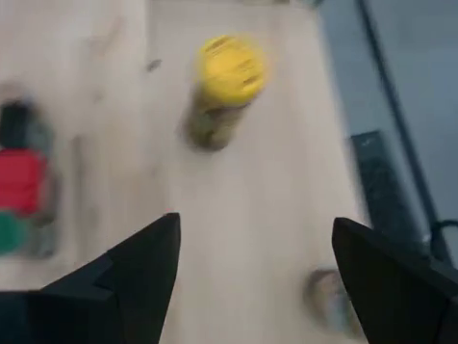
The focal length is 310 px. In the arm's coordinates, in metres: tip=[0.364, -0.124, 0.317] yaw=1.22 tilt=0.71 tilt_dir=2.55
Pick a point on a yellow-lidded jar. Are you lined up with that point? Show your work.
Yellow-lidded jar: pixel (231, 61)
Spot straight below the gripper: (201, 260)
Offset right in the picture ≈ 0.003 m
Offset up in the picture ≈ 0.120 m
Picture right, in the arm's axes = (cos(yaw), sin(yaw)) = (cos(1.22), sin(1.22)) = (0.344, 0.939)
Picture up, in the arm's axes = (-sin(yaw), cos(yaw)) = (-0.939, 0.344)
Move = offset right × picture right + offset up × picture up = 0.003 × (0.344, 0.939) + 0.120 × (-0.939, 0.344) = (-0.112, 0.044) m
New position = tip + move = (0.364, -0.124) + (-0.112, 0.044) = (0.252, -0.080) m
Length of the move = √((-0.112)² + 0.044²) = 0.120 m
Lined up (within 0.02 m)? 0.120 ≥ 0.02, so no
